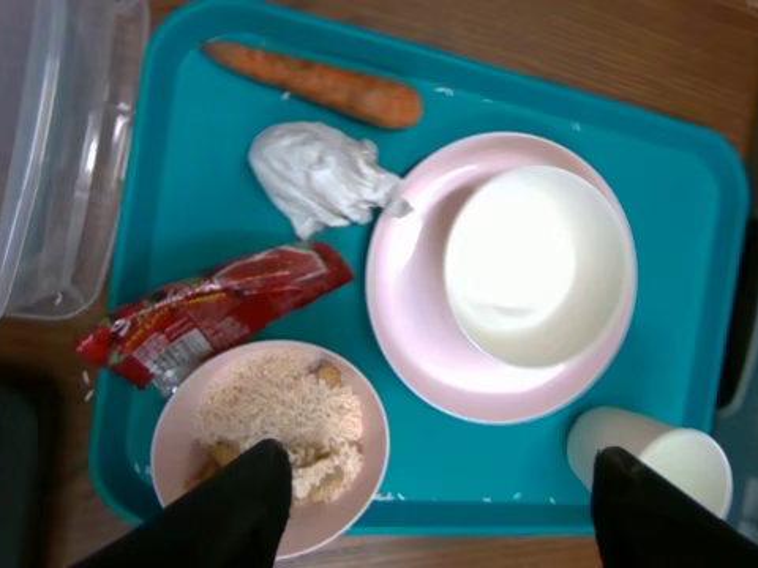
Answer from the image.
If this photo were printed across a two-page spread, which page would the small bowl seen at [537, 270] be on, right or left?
right
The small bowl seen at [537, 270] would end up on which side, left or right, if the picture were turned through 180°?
left
